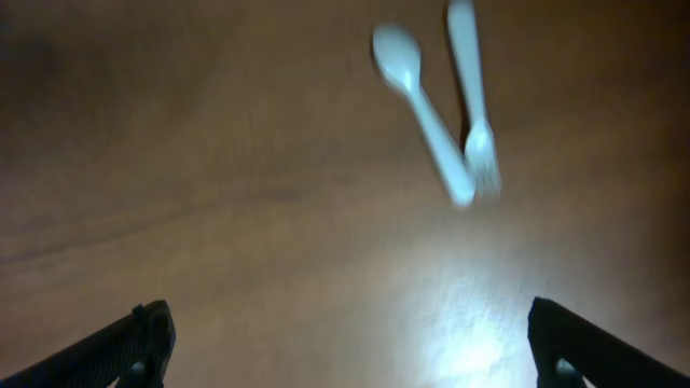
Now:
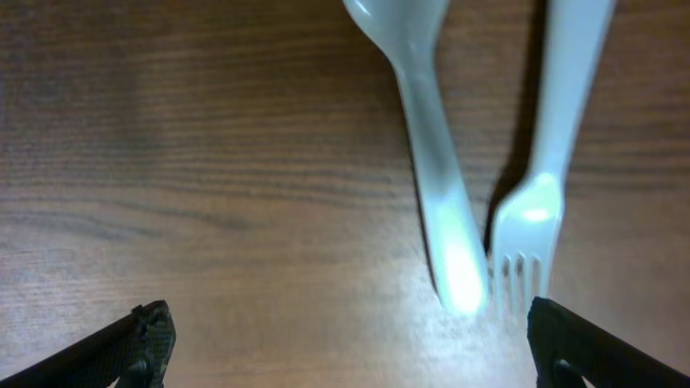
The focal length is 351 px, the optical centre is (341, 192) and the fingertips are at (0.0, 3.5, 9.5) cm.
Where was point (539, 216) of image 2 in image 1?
[483, 141]
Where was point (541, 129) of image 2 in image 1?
[469, 99]
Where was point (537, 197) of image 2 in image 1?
[479, 132]
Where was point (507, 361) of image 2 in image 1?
[493, 228]
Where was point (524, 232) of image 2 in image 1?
[479, 151]
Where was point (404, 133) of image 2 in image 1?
[414, 120]
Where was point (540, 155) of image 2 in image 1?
[473, 111]
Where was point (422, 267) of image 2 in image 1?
[437, 185]
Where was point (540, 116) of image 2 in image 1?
[466, 94]
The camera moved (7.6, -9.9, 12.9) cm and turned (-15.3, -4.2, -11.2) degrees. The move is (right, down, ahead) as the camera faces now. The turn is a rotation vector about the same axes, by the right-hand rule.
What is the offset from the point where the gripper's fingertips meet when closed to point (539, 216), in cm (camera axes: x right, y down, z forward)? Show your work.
Match in image 1: (483, 141)
Lens distortion: small
With the camera's turn undone = (483, 141) rotated by (15.3, 4.2, 11.2) degrees = (543, 71)
Disparity in y = 71 − 216 = -145 px
Pixels from centre = 71 − 192 = -121 px
Depth = (focal length × move down − pixels from centre × move ahead) / disparity = (351 × (-9.9) − (-121) × 12.9) / (-145) = (-3474.9 − (-1560.9)) / (-145) = -1914 / (-145) = 13.2 cm
Right of the camera = (x − centre x) × depth / focal length = (539 − 341) × 13.2 / 351 = 7.4 cm
Down from the camera = (y − centre y) × depth / focal length = (216 − 192) × 13.2 / 351 = 0.9 cm
From the fingertips = (right, down, depth) − fingertips = (7.4, 0.9, 13.2) − (0.0, 3.5, 9.5) = (7.4, -2.6, 3.7) cm
Between the fingers? no
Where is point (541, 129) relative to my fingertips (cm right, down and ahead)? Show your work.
Match in image 1: (469, 99)
Lens distortion: small
With the camera's turn undone = (469, 99) rotated by (15.3, 4.2, 11.2) degrees = (543, 19)
Disparity in y = 19 − 129 = -110 px
Pixels from centre = 19 − 192 = -173 px
Depth = (focal length × move down − pixels from centre × move ahead) / disparity = (351 × (-9.9) − (-173) × 12.9) / (-110) = (-3474.9 − (-2231.7)) / (-110) = -1243.2 / (-110) = 11.3 cm
Right of the camera = (x − centre x) × depth / focal length = (541 − 341) × 11.3 / 351 = 6.4 cm
Down from the camera = (y − centre y) × depth / focal length = (129 − 192) × 11.3 / 351 = -2.0 cm
From the fingertips = (right, down, depth) − fingertips = (6.4, -2.0, 11.3) − (0.0, 3.5, 9.5) = (6.4, -5.5, 1.8) cm
Between the fingers? no
